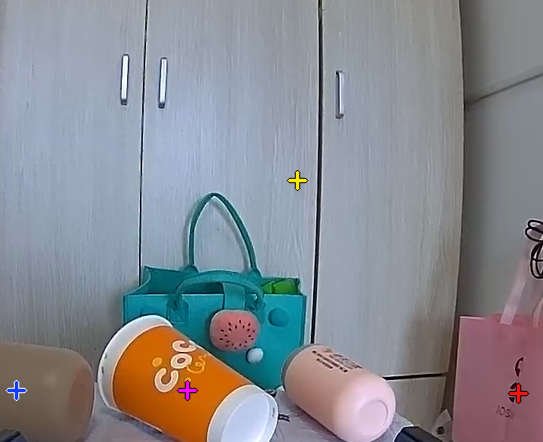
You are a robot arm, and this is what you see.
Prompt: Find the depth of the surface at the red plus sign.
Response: 87.0 cm

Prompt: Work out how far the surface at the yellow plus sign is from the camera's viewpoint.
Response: 112.8 cm

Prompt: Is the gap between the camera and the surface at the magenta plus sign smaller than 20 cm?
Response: No

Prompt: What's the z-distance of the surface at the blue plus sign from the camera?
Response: 35.5 cm

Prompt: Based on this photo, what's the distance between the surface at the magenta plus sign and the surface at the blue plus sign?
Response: 12.5 cm

